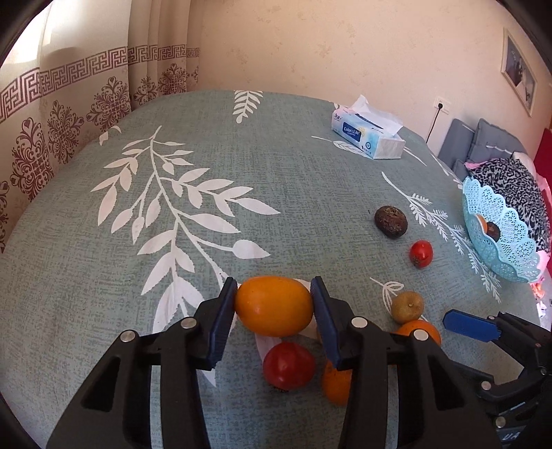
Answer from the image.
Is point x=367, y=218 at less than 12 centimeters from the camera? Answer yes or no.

No

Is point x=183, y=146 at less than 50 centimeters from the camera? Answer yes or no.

Yes

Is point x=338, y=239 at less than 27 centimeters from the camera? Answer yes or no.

Yes

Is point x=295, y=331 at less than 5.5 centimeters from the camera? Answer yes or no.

No

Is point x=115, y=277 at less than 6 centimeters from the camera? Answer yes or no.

No

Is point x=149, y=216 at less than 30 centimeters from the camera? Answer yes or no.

Yes

